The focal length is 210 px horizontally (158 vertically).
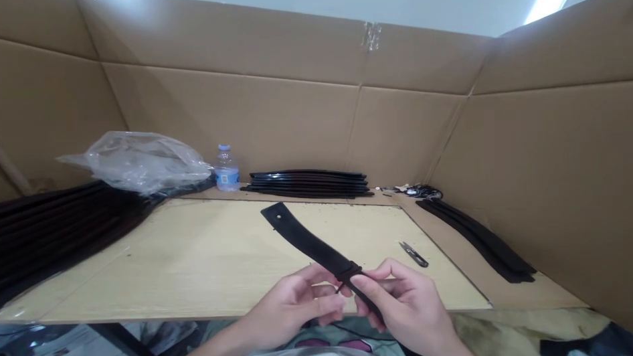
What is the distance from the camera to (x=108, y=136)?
508mm

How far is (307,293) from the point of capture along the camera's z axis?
232mm

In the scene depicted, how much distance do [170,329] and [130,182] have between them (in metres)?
0.85

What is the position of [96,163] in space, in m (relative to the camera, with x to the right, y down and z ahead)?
(-0.479, -0.038, 0.484)

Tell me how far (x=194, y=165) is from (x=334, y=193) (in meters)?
0.44

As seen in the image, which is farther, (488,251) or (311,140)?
(311,140)

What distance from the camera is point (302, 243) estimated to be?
8.25 inches

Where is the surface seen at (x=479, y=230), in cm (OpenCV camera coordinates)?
(44.9, 19.1, 54.9)

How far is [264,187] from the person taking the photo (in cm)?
73.1

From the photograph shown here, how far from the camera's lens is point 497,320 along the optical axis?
39.9cm

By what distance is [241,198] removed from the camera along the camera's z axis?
0.69 m

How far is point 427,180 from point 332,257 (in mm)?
773

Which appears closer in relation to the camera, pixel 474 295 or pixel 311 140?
pixel 474 295

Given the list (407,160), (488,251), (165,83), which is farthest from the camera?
(407,160)

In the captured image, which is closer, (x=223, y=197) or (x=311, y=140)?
(x=223, y=197)

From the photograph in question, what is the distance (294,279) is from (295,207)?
433 millimetres

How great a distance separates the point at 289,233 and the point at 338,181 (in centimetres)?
56.8

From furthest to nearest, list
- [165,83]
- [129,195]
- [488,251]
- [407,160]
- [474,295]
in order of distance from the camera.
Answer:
1. [407,160]
2. [165,83]
3. [129,195]
4. [488,251]
5. [474,295]

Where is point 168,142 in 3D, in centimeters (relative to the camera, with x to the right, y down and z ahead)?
(-37.5, -11.8, 57.1)

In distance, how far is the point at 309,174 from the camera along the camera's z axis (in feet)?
2.49

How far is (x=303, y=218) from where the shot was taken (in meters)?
0.58

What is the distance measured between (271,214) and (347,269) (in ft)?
0.36

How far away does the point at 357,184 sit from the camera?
77.8 cm
